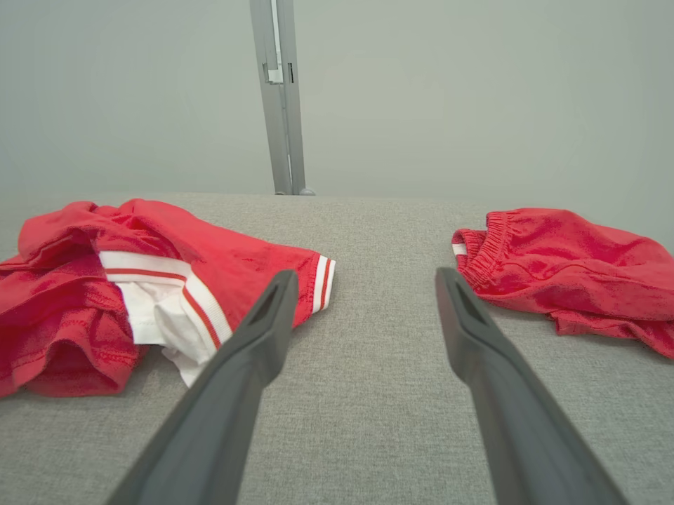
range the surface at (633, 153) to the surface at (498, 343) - 82.5 centimetres
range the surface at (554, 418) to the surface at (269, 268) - 21.4 centimetres
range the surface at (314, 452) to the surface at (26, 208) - 47.8 centimetres
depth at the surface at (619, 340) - 25.5 centimetres
